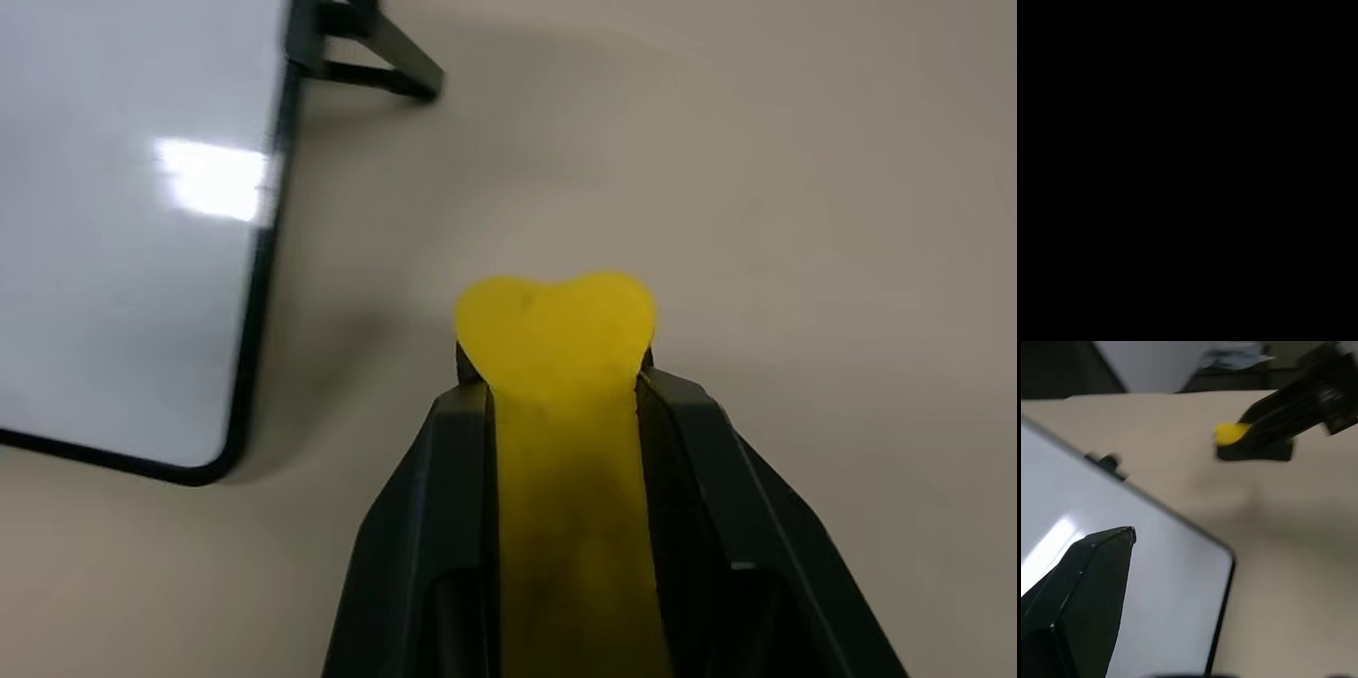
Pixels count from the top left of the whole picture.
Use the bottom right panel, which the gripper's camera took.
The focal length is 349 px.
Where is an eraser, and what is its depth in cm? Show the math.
Position in the image: (1230, 433)
Edge pixels: (1214, 435), (1243, 435)
Size in the image = 1243 - 1214 = 29 px
Actual size ≈ 2.5 cm
Distance = focal length × actual size / size in the image = 349 × 2.5 / 29 = 30.1 cm
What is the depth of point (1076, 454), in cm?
24.8
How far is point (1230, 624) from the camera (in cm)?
24.1
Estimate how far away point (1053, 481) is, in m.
0.225
